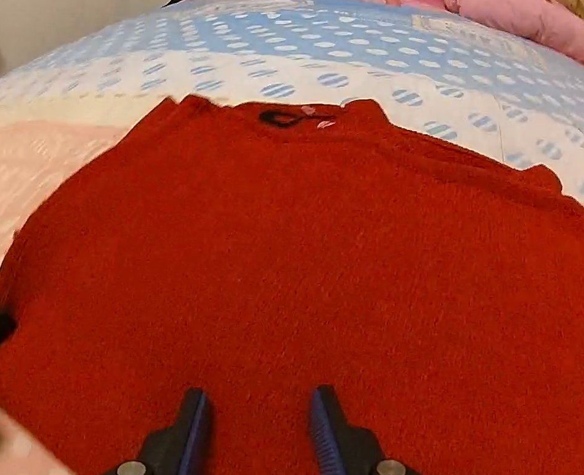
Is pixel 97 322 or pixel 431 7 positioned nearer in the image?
pixel 97 322

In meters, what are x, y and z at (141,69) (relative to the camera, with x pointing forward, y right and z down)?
(0.426, -0.184, -0.224)

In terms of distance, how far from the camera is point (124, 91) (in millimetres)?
371

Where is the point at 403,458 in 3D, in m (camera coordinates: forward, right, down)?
(0.099, 0.036, 0.066)

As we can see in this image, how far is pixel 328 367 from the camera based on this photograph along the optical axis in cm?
12.5

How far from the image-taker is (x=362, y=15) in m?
0.70

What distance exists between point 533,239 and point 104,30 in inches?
43.57

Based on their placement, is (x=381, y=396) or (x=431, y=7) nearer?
(x=381, y=396)

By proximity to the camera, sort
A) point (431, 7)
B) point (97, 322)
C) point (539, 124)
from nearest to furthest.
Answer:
point (97, 322), point (539, 124), point (431, 7)

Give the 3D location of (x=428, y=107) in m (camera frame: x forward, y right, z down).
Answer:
(0.319, 0.126, -0.123)

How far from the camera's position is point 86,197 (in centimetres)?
20.1

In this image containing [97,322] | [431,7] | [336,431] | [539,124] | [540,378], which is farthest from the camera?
[431,7]

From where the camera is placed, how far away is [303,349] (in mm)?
130

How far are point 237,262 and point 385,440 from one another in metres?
0.09

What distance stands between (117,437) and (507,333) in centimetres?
15.3

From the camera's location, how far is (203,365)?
0.13m

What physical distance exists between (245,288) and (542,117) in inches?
15.38

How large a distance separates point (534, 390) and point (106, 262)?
19.3 cm

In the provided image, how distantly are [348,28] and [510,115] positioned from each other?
363mm

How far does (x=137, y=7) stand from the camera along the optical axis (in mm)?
1804

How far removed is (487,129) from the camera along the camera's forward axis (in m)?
0.30

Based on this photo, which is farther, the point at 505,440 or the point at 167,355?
the point at 167,355

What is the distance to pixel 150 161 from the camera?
0.23 metres
